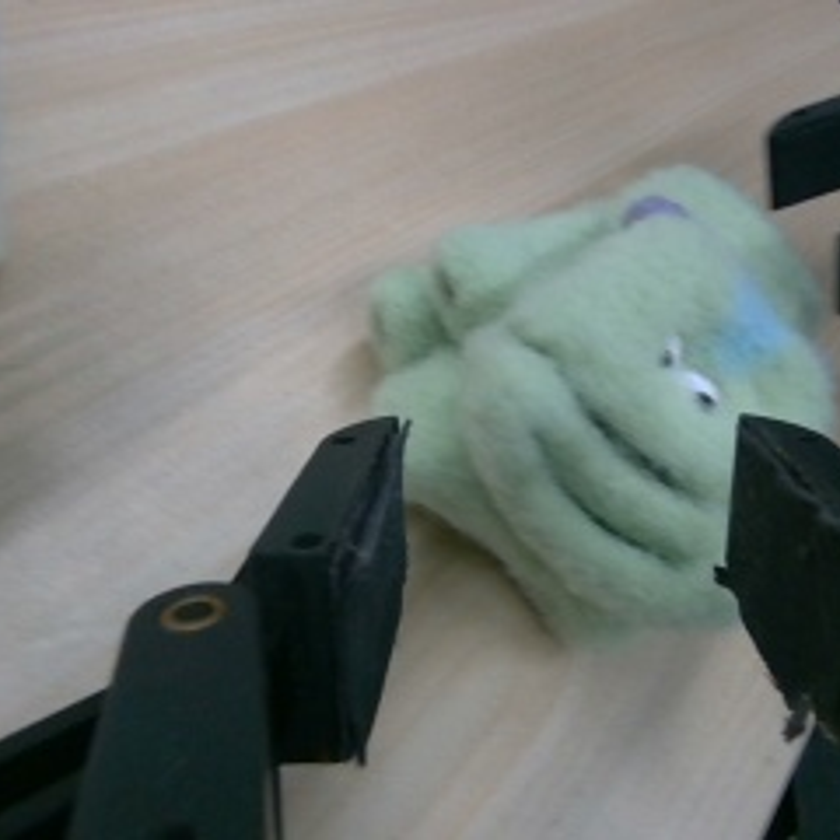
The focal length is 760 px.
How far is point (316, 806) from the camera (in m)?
0.120
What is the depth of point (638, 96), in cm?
27.0
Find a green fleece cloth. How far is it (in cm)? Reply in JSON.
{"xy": [600, 323], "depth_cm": 13.5}
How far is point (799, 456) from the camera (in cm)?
8.9
